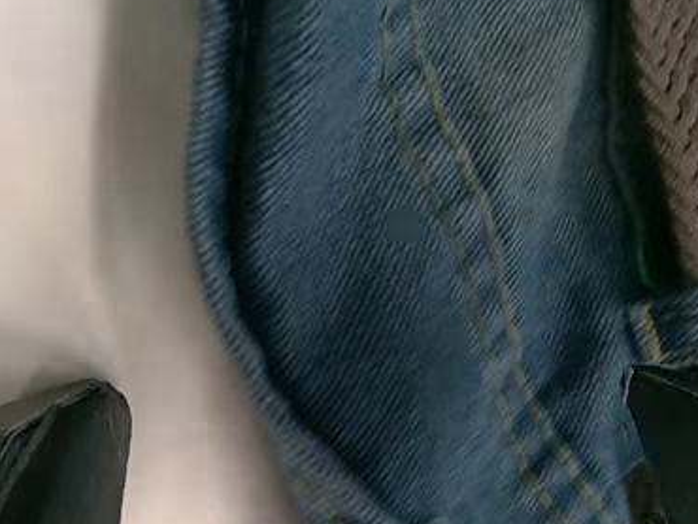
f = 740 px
Query: Now determine: the surface at (536, 327) or the surface at (434, 402), which is farther from the camera?
Result: The surface at (536, 327)
Query: Is the surface at (519, 266) more than 70 millimetres from where the picture was taken?
Result: Yes
Query: Looking at this photo, what's the depth of the surface at (287, 44), in millimeters?
Result: 85 millimetres
Query: What's the as-the-crow-flies distance from the surface at (536, 327) to the surface at (434, 402), in millimeters?
Result: 32 millimetres
Query: Tell me the distance between the camera and the surface at (129, 61). Answer in millimeters.
Result: 87 millimetres
Query: What distance separates the surface at (691, 202) from the camera, in millimeters?
Result: 138 millimetres
